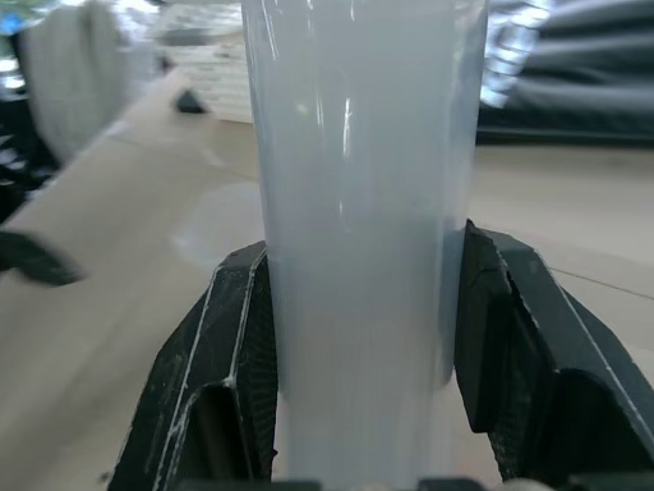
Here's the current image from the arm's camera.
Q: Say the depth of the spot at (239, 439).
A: 65 mm
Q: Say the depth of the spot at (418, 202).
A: 75 mm
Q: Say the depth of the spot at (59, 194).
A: 660 mm
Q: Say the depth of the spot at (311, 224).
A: 78 mm
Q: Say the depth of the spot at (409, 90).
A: 70 mm
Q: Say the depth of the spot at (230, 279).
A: 80 mm
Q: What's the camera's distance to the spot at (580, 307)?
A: 69 mm
